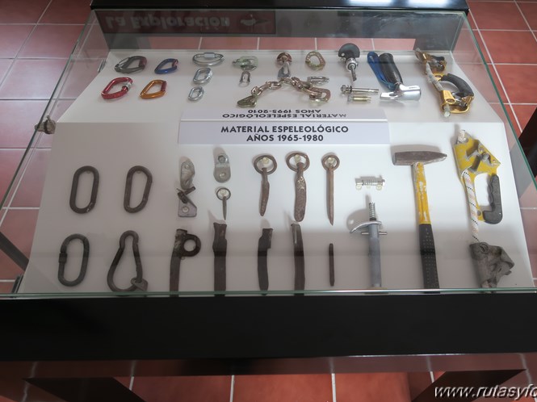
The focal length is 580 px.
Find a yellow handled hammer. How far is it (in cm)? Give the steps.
Location: (422, 209)
Edges: (416, 151), (432, 286)
Apparent size = √((432 - 416)² + (286 - 151)²) = 136 px
Physical size ≈ 26.8 cm
Distance = focal length · physical size / apparent size = 580 · 26.8 / 136 = 114.3 cm
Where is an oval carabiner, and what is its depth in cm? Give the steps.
Location: (138, 265)
Edges: (127, 291), (128, 231)
Apparent size = √((128 - 127)² + (291 - 231)²) = 60 px
Physical size ≈ 10.7 cm
Distance = focal length · physical size / apparent size = 580 · 10.7 / 60 = 103.4 cm
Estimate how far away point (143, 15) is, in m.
1.434
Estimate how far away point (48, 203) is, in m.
1.152
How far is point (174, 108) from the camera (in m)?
1.301
